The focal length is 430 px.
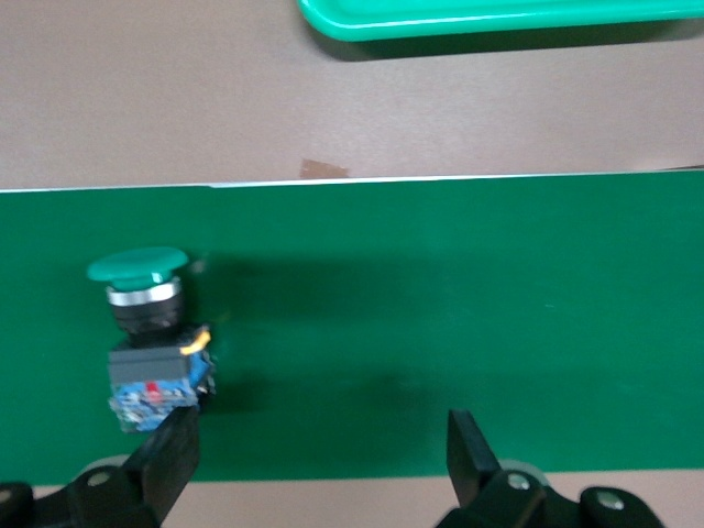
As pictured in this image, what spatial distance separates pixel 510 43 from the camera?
0.812 ft

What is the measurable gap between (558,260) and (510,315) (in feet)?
0.109

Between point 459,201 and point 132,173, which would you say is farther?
point 132,173

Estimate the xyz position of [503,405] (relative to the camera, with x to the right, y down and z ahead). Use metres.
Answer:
(0.072, 0.068, 0.206)

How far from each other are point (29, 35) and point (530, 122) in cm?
30.2

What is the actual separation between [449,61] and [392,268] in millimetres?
139

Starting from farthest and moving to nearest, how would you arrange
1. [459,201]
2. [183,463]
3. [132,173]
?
[132,173]
[459,201]
[183,463]

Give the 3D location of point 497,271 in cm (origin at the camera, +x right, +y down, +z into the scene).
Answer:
(6.6, 0.2, 19.6)

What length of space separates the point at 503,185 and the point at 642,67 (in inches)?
5.68

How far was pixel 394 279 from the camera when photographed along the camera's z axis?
19.7 cm

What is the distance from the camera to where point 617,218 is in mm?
192

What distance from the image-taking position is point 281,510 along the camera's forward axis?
298 mm

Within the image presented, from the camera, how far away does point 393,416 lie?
207 mm

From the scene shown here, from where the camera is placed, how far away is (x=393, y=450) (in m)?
0.210

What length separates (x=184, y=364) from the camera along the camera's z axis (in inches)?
6.62

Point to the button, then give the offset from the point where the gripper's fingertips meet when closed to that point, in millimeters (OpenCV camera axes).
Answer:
[150, 336], offset (-74, -31, 11)

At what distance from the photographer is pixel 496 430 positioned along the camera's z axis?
0.682 ft

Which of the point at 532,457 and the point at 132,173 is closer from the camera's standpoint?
the point at 532,457
